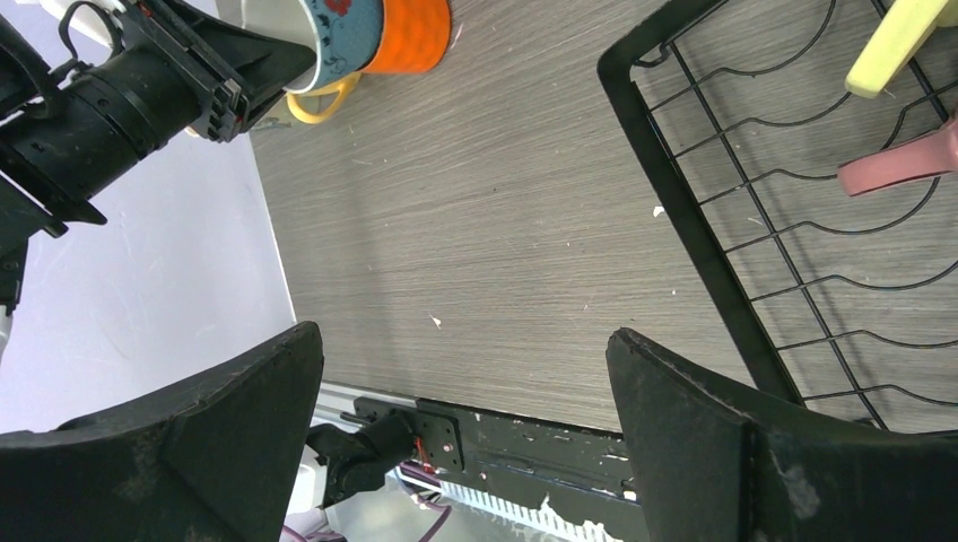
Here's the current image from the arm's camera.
Advance the TCP 20 cm along its approach direction: would it remain short of the dish rack located at 678,203? Write 1 for yes and 0 for no. -> 0
